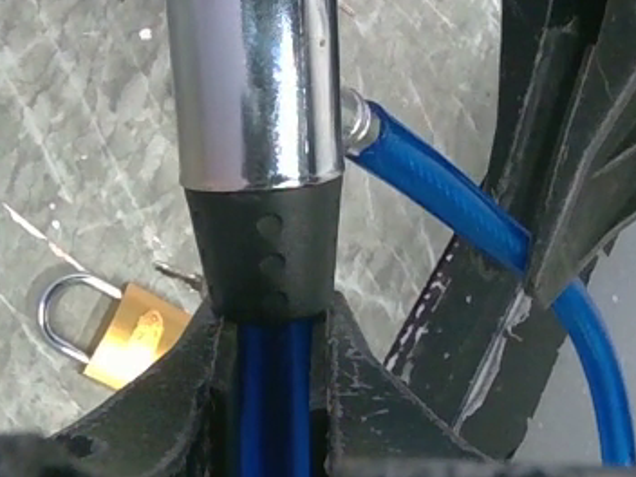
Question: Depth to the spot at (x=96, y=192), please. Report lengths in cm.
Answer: about 38.1 cm

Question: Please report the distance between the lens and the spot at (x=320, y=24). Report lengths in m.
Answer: about 0.115 m

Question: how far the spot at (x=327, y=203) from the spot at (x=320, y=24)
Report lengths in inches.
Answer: about 1.1 in

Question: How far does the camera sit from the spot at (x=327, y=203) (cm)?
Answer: about 12.1 cm

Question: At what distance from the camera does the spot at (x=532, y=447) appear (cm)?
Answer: about 51.7 cm

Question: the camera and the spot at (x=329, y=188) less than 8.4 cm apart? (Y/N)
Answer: N

